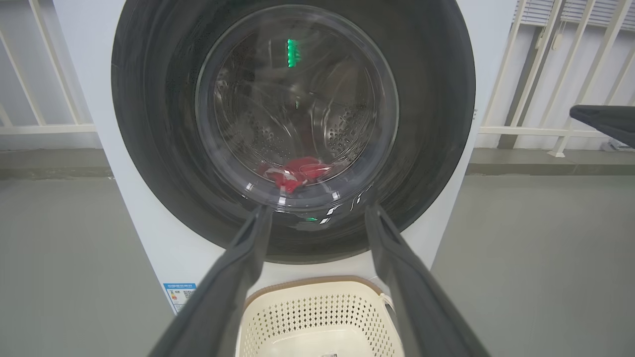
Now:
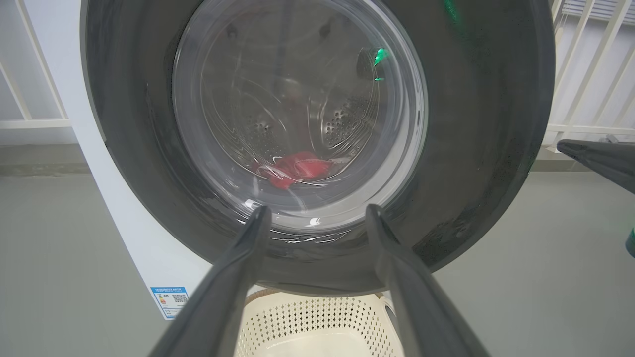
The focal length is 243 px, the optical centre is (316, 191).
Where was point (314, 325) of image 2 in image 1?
[317, 322]
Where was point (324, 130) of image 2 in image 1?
[327, 135]
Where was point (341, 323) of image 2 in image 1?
[343, 320]
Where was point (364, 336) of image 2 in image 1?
[365, 332]
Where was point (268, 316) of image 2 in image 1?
[273, 312]
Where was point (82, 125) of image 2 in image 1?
[107, 133]
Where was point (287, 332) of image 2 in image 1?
[292, 328]
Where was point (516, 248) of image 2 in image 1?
[515, 250]
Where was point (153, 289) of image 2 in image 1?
[165, 286]
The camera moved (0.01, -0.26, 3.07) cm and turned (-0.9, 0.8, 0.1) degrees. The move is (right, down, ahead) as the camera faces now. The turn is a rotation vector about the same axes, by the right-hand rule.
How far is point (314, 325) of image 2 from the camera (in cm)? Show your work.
Match in image 1: (317, 322)
Lens distortion: small
With the camera's turn undone = (317, 322) rotated by (0.9, -0.8, -0.1) degrees = (314, 317)
Disparity in y = 317 - 325 = -8 px, too small to triangulate
Estimated depth ~ 54.4 cm
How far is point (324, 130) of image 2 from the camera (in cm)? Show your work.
Match in image 1: (327, 135)
Lens distortion: small
With the camera's turn undone = (327, 135) rotated by (0.9, -0.8, -0.1) degrees = (324, 131)
Disparity in y = 131 - 130 = 1 px, too small to triangulate
Estimated depth ~ 41.7 cm
